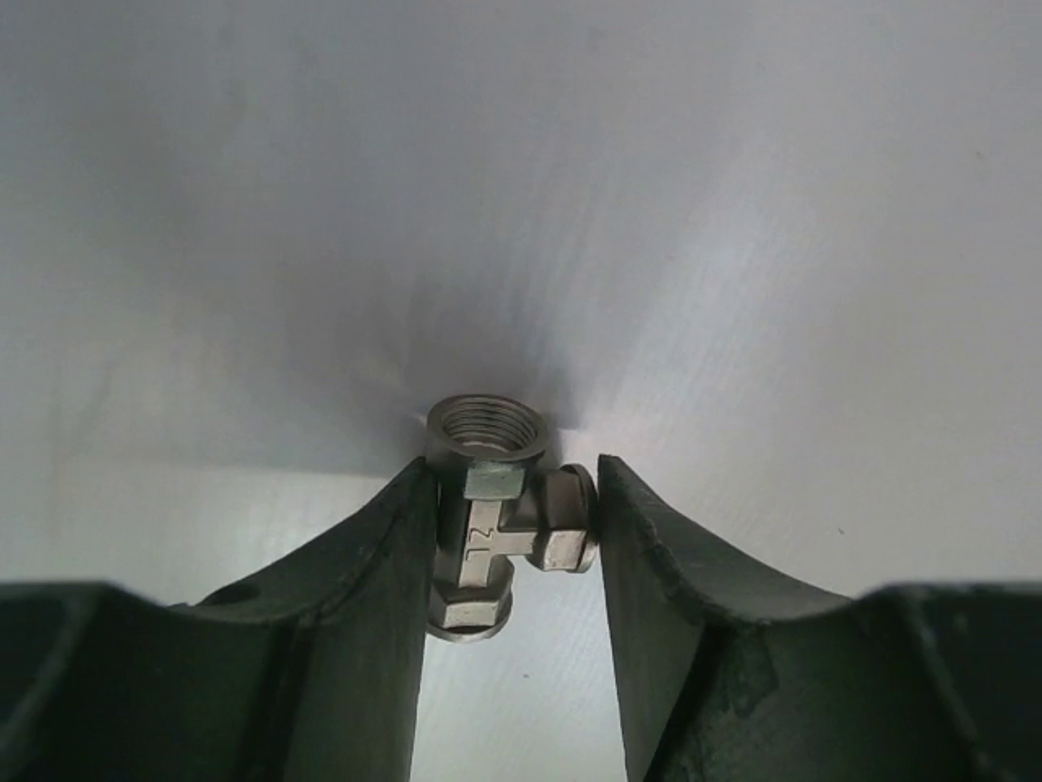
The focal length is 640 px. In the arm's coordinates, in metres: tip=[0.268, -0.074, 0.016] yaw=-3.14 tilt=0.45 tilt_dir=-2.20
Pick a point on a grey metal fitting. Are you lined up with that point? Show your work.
Grey metal fitting: at (489, 518)
Where the gripper would land: (516, 471)
Error right in the picture ≈ -0.010 m
Error up in the picture ≈ 0.000 m
Picture right, in the arm's axes = (cos(yaw), sin(yaw)) = (cos(-3.14), sin(-3.14)) = (-1.000, -0.002)
Picture up, in the arm's axes = (-sin(yaw), cos(yaw)) = (0.002, -1.000)
Move = error right × picture right + error up × picture up = -0.010 × (-1.000, -0.002) + 0.000 × (0.002, -1.000) = (0.010, 0.000) m
Target = tip + move = (0.268, -0.074) + (0.010, 0.000) = (0.278, -0.074) m
Length of the move = √(0.010² + 0.000²) = 0.010 m
Lined up (within 0.02 m)? 0.010 < 0.02, so yes
